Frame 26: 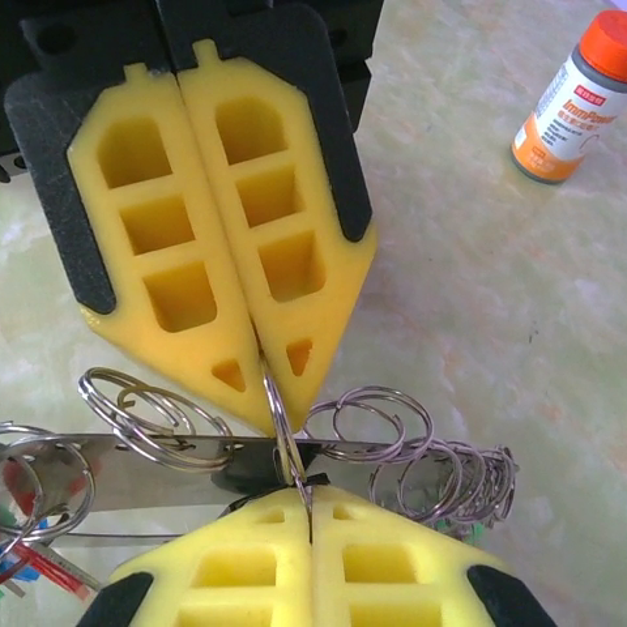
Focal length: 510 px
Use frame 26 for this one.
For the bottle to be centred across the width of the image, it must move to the left.
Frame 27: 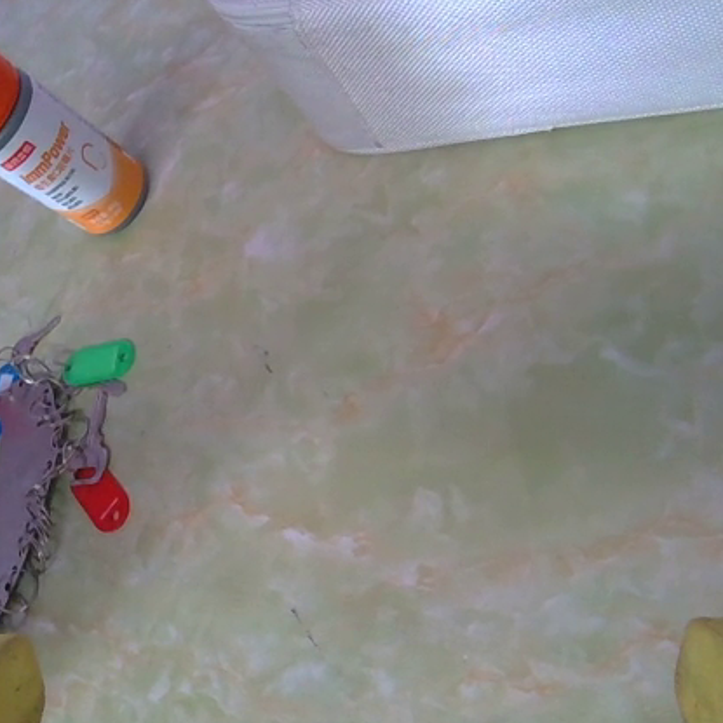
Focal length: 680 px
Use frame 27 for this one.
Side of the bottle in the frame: left.
